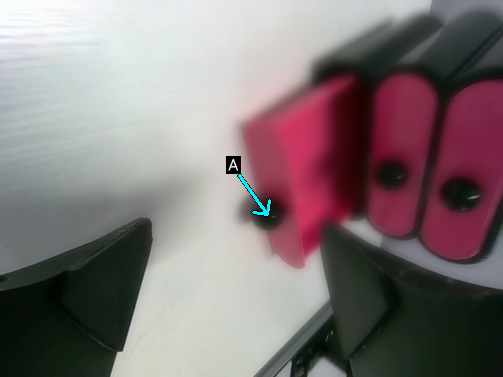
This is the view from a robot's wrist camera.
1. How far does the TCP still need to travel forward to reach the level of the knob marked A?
approx. 79 mm
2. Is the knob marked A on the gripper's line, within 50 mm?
no
